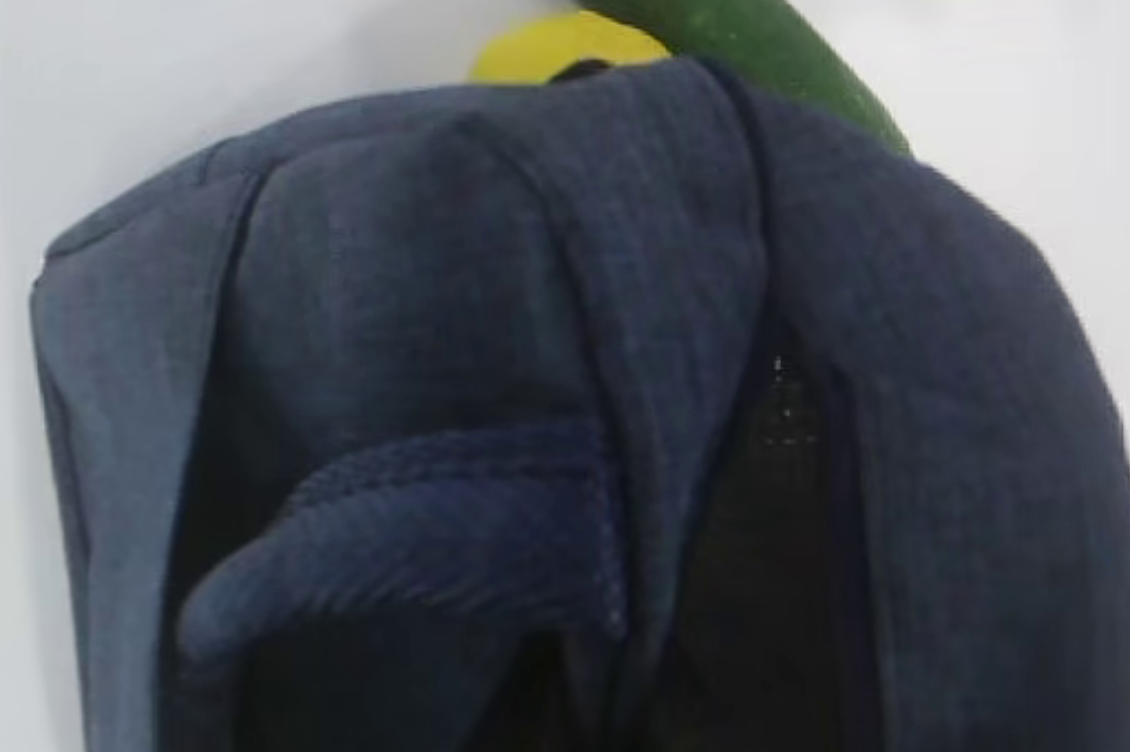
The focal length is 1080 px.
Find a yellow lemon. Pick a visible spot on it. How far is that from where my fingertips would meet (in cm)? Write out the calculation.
Where the fingertips would meet: pixel (600, 715), depth: about 12.0 cm
Yellow lemon: pixel (567, 45), depth: about 30.4 cm
Ahead = object depth - fingertip depth = 30.4 - 12.0 = 18.4 cm
Right of the fingertips: about -0.6 cm
Down from the fingertips: about -13.9 cm
Total distance = sqrt(ahead^2 + right^2 + down^2) = sqrt(18.4^2 + (-0.6)^2 + (-13.9)^2) = 23.1 cm
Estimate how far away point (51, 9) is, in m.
0.25
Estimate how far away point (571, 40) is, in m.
0.30
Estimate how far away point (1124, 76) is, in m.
0.44
